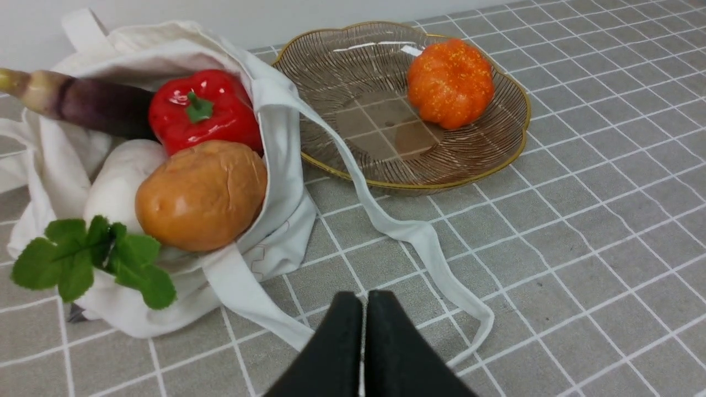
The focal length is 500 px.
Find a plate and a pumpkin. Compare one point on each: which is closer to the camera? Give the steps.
Plate: pixel (344, 64), depth: about 52.7 cm
Pumpkin: pixel (449, 76), depth: about 45.8 cm
Compare the depths: 45.8 < 52.7
Closer to the camera: pumpkin
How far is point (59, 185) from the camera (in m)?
0.320
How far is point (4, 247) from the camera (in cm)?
35.1
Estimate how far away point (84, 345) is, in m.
0.312
